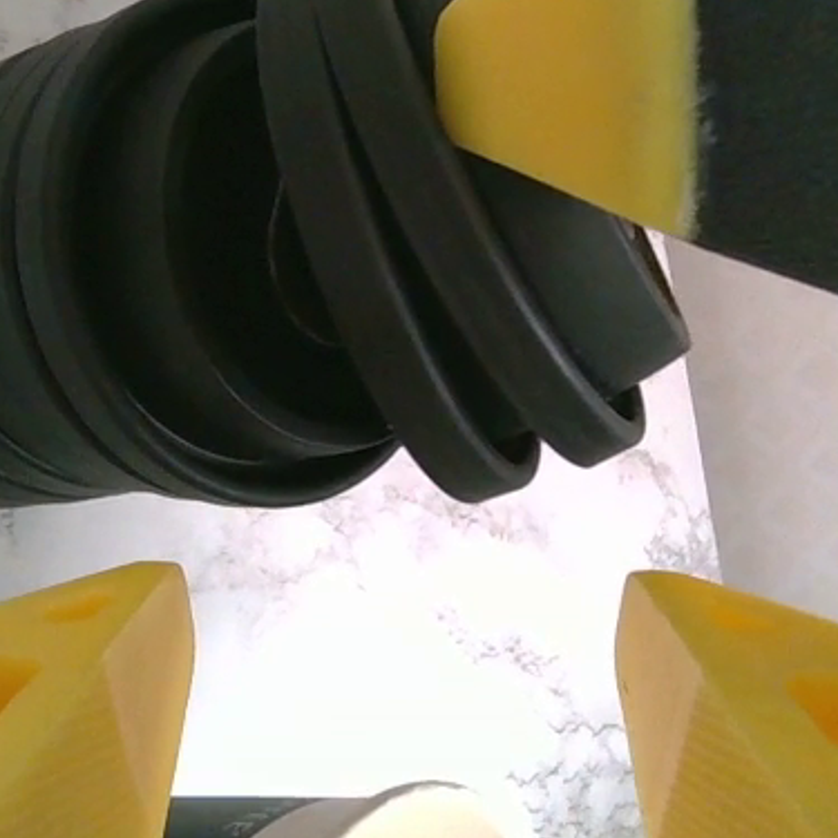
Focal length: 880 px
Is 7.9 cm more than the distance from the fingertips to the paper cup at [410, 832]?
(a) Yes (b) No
(a)
